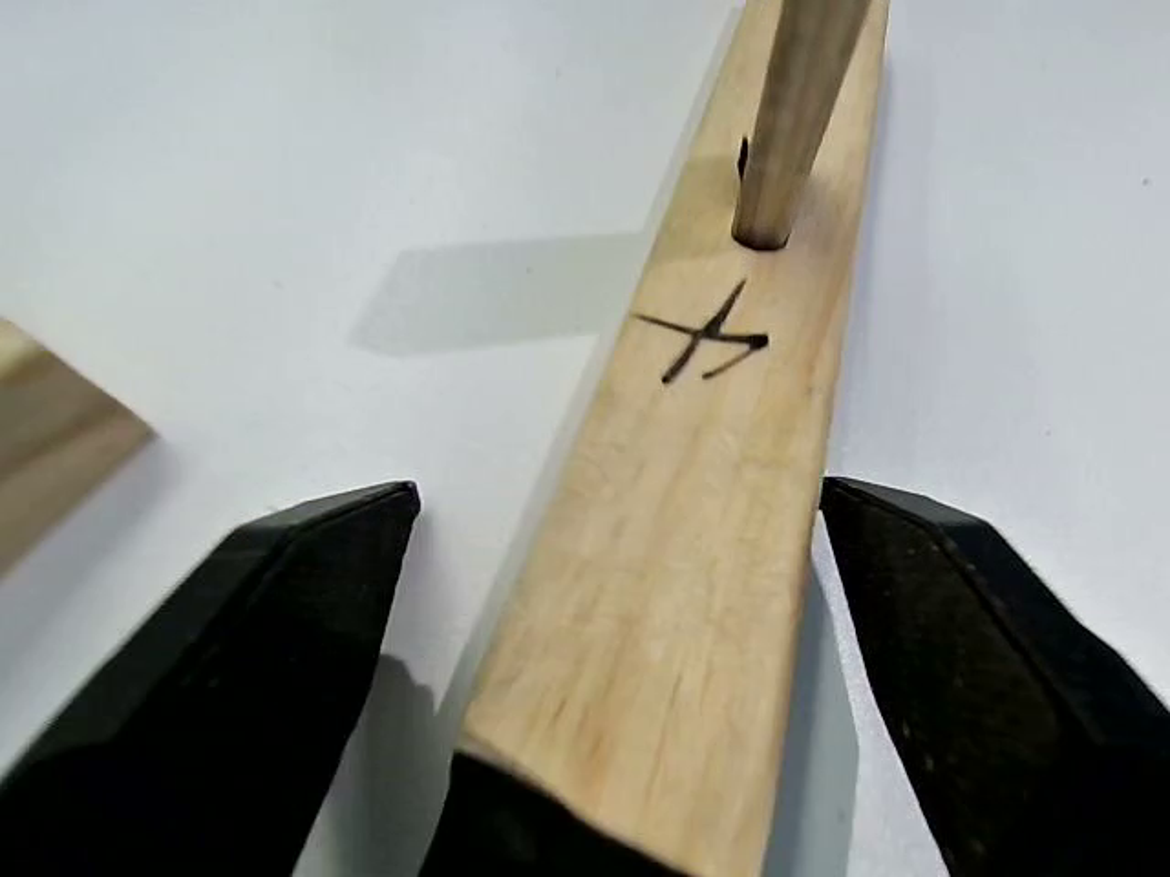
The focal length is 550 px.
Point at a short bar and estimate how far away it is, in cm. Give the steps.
Position in the image: (805, 110)
Opposite edges: (760, 108), (826, 129)
Size in pixels = sqrt((826 - 760)**2 + (129 - 108)**2) = 69 px
Actual size ~ 1.1 cm
Depth = focal length * actual size / size in pixels = 550 * 1.1 / 69 = 8.8 cm
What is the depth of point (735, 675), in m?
0.073
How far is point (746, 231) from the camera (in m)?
0.110
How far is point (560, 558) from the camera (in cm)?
7.9
